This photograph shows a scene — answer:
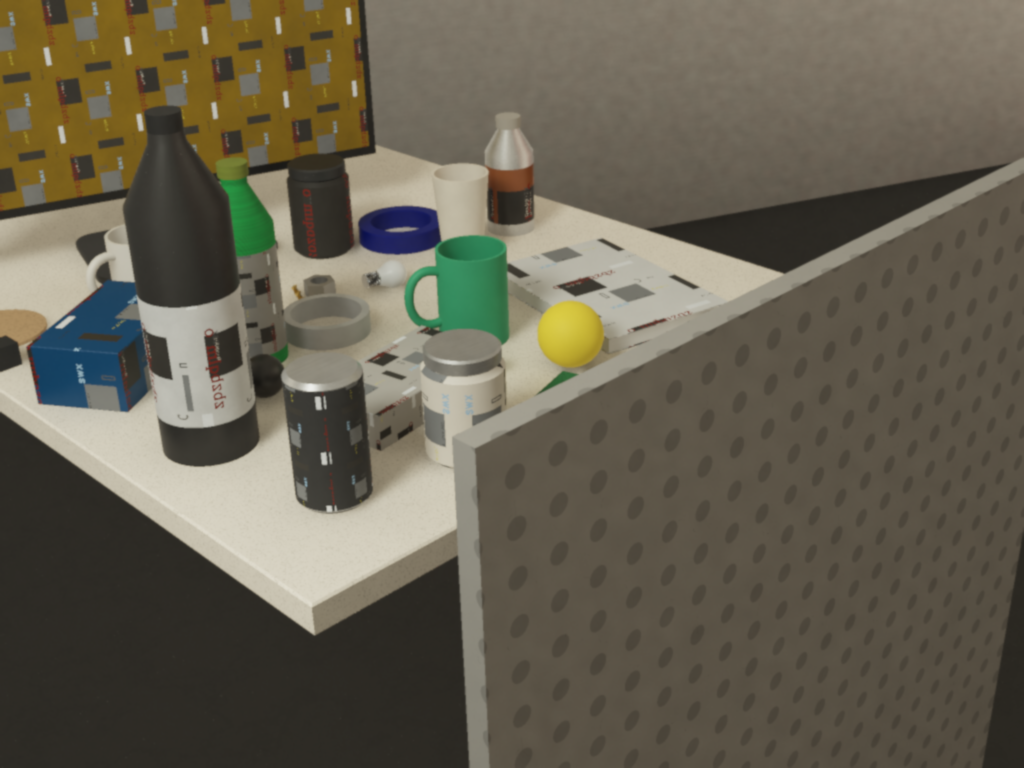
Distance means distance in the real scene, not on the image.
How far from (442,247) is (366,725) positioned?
114.3cm

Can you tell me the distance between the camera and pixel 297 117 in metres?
1.687

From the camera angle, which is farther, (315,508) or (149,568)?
(149,568)

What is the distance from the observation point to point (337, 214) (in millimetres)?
1620

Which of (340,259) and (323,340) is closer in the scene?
(323,340)

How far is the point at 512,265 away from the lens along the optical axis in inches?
61.57

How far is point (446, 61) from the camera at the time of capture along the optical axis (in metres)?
3.802

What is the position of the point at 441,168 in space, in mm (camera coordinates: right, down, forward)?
(-83, -254, 1609)

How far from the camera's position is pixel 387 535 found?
110.9cm

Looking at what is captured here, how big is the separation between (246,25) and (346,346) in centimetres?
45.0

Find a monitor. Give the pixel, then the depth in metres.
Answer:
(184, 57), 1.593 metres

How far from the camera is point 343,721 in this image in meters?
2.296

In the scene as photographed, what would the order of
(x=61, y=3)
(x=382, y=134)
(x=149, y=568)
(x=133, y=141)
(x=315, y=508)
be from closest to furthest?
(x=315, y=508), (x=61, y=3), (x=133, y=141), (x=149, y=568), (x=382, y=134)

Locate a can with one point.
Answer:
[328,432]

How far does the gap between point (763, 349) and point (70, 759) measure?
1.674 meters

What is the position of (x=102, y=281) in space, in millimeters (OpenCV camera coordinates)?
(-476, -119, 1585)

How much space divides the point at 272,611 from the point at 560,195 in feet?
6.353

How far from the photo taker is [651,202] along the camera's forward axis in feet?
13.968

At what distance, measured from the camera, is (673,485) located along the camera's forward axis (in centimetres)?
94.9
